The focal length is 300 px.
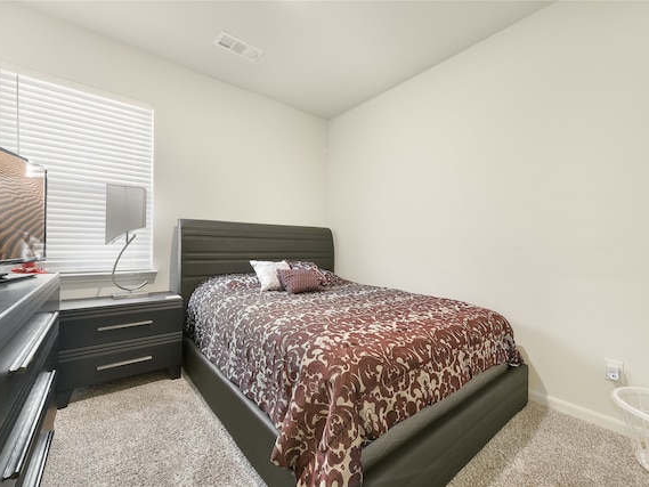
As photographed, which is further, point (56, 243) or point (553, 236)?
point (56, 243)

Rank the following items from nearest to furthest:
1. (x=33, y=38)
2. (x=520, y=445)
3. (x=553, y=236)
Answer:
(x=520, y=445) → (x=553, y=236) → (x=33, y=38)

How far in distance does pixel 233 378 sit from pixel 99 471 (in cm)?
67

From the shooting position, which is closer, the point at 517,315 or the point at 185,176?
the point at 517,315

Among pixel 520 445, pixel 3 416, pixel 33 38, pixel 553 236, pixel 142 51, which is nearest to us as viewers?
pixel 3 416

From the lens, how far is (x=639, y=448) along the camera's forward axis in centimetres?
143

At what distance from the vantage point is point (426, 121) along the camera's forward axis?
273cm

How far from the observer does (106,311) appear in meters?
2.14

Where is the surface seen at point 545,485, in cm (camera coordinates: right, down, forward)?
(102, 111, 131)

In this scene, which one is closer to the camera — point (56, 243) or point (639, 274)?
point (639, 274)

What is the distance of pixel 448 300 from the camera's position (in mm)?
2122

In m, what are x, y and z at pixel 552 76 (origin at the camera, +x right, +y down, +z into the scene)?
(1.57, -1.14, 1.94)

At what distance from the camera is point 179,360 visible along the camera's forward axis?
2.40 m

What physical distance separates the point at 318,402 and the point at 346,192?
2.82 metres

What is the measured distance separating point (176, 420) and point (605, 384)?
2645 millimetres

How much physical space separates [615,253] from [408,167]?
1713 mm

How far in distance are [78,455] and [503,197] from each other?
303cm

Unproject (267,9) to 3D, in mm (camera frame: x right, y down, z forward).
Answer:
(-395, -1659, 2120)

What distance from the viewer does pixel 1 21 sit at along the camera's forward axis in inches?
86.2

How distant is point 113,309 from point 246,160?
1.90 metres

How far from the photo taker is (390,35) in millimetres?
2313

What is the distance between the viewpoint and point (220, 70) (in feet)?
9.54

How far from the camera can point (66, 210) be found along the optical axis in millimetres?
2433
